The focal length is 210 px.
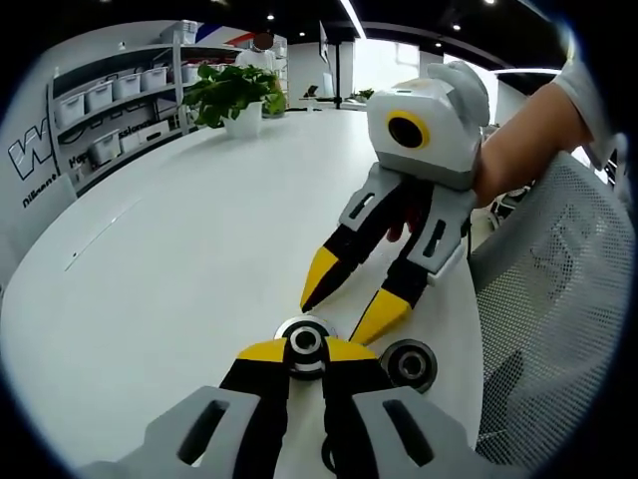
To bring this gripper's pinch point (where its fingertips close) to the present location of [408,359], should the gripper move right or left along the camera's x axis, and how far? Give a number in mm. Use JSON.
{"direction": "right", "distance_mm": 55}

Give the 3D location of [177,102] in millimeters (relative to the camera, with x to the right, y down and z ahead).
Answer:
(-1456, -1489, 1505)

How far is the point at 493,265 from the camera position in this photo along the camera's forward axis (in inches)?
6.94

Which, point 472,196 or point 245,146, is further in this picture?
point 245,146

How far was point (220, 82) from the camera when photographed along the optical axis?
1.495ft

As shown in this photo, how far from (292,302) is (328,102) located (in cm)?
211.5

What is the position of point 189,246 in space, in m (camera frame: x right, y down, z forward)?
(-0.148, 0.005, 0.218)

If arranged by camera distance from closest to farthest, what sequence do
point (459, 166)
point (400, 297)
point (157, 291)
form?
point (459, 166) < point (400, 297) < point (157, 291)

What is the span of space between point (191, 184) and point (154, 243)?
183 mm

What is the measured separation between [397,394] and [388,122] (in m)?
0.126

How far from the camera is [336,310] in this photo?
162mm

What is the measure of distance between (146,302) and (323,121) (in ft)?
3.258

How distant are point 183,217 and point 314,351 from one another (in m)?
0.267

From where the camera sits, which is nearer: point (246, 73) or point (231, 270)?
point (231, 270)

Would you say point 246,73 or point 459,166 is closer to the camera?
point 459,166

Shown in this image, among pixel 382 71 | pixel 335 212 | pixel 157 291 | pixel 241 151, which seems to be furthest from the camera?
pixel 382 71

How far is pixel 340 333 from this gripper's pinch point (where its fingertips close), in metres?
0.036

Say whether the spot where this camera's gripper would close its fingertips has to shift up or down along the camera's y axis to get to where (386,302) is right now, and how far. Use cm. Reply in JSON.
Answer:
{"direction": "up", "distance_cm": 2.3}

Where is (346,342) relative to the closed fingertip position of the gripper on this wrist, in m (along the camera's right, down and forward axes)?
(0.012, -0.008, -0.018)

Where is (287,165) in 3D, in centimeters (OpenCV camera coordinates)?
(-5.6, -15.7, 40.5)

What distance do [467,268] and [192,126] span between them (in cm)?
276.7

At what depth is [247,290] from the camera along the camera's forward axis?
0.576 ft

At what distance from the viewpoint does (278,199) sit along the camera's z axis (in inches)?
11.63

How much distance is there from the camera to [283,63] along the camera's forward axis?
3182 mm

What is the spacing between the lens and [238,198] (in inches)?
11.95

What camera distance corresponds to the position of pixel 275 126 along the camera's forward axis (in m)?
0.798

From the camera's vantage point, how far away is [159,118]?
5.655 ft
